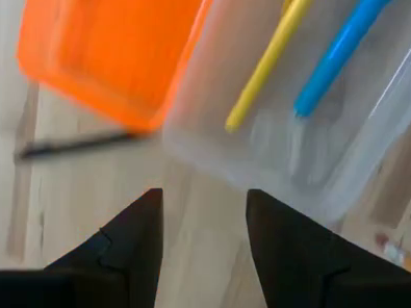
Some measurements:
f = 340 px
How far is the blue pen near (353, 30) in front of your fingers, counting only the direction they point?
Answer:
Roughly 12.4 cm.
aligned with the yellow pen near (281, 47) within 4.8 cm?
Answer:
No
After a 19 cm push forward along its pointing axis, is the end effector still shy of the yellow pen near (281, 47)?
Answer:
No
